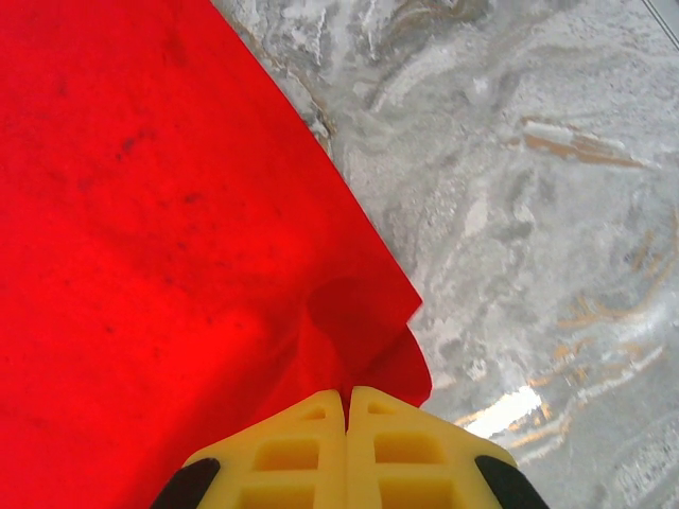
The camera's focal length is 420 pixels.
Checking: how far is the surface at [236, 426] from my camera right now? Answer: Roughly 0.181 m from the viewpoint.
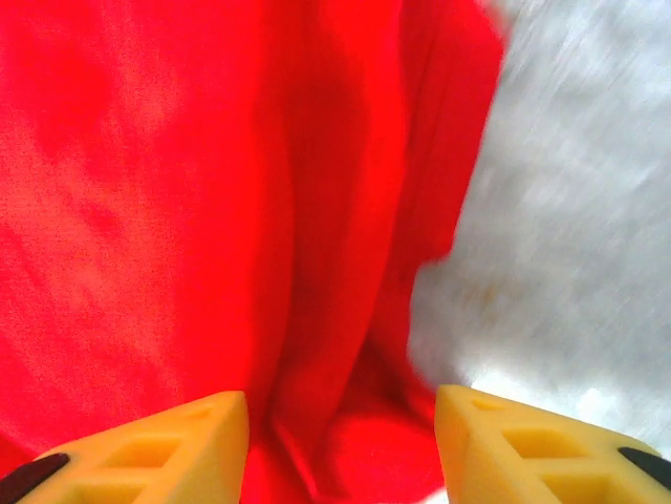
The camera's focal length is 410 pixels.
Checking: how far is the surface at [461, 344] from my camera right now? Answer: Roughly 0.125 m from the viewpoint.
